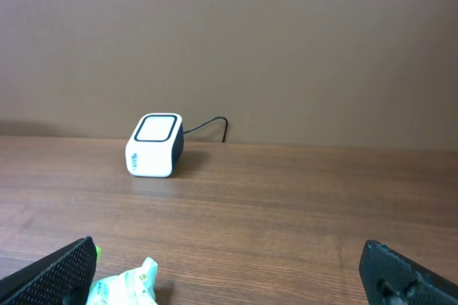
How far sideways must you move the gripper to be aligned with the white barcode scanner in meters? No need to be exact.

From here, 0.13 m to the left.

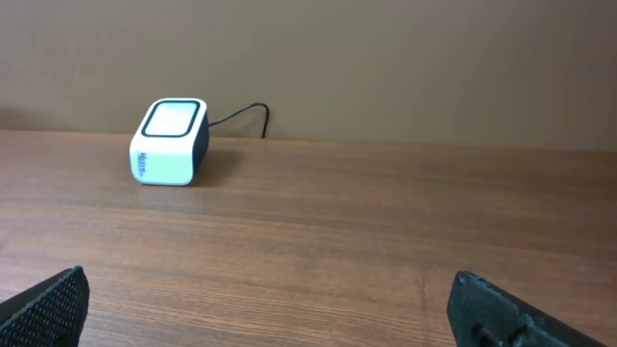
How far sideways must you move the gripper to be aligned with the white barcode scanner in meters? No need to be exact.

From here, 0.13 m to the left.

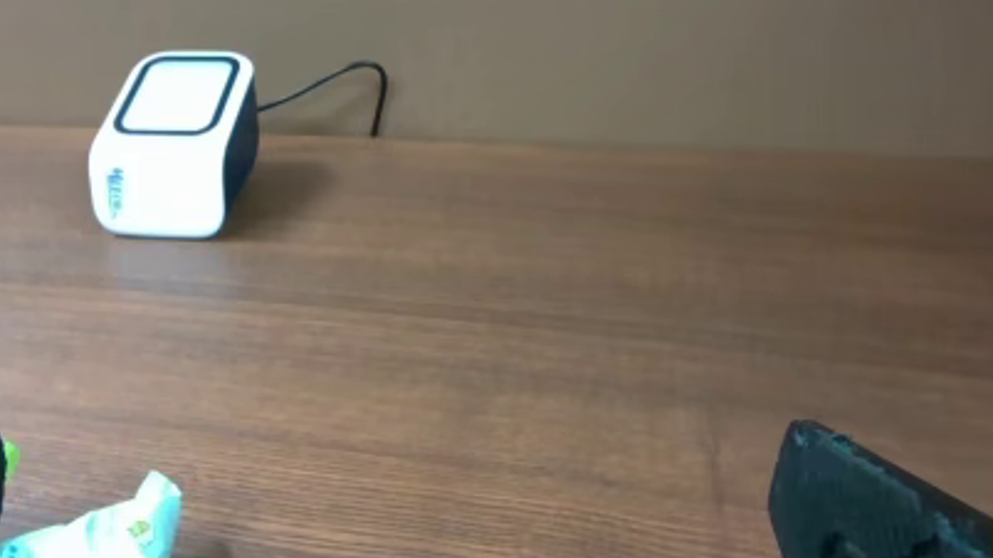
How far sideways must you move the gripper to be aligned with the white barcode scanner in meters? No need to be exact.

From here, 0.13 m to the left.

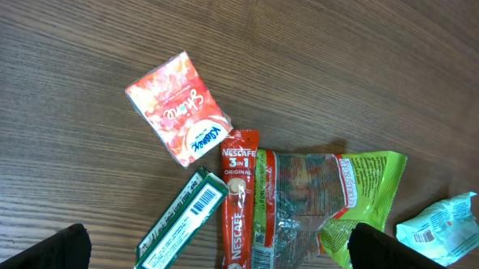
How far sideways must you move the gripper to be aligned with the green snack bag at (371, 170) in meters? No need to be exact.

From here, 0.15 m to the right.

